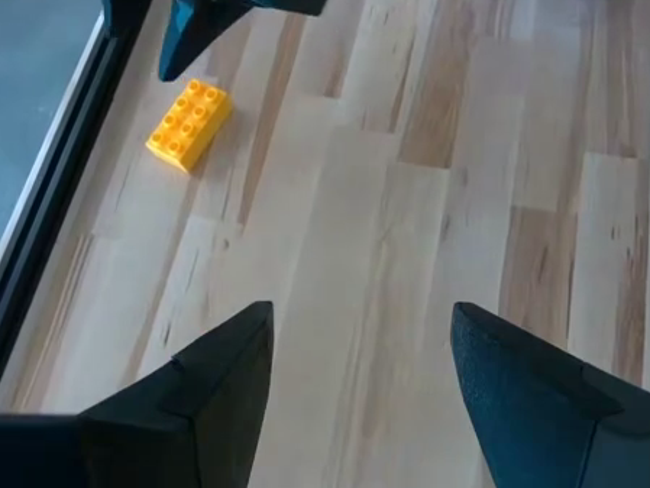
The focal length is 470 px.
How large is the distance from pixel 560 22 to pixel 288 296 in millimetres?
293

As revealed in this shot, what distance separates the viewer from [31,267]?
0.337 metres

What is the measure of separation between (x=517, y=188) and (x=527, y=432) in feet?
0.894

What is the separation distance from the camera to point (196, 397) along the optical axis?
0.063 metres

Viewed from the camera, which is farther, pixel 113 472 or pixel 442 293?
pixel 442 293

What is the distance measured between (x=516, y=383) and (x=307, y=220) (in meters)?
0.258

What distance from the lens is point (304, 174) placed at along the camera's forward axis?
34.1cm

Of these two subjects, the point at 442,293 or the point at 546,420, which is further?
the point at 442,293

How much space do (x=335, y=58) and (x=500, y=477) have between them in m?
0.340

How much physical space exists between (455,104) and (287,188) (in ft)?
0.454

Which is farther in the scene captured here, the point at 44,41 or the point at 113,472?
the point at 44,41

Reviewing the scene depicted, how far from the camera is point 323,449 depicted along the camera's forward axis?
0.936ft

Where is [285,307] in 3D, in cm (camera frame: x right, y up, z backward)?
(-2.6, -4.2, -31.4)

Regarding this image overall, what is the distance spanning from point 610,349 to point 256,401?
0.900ft

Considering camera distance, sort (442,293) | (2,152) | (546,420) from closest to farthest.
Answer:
(546,420) → (442,293) → (2,152)

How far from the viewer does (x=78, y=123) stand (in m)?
0.358

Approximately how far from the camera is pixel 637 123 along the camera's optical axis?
0.325m

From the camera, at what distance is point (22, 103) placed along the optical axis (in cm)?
142.7

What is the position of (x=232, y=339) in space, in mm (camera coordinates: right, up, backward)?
(-16, -17, -83)

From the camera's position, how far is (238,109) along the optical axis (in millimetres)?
364

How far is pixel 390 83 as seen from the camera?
35.6 centimetres

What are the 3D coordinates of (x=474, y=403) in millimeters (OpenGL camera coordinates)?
(30, -32, -95)

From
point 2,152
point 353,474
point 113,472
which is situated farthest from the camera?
point 2,152
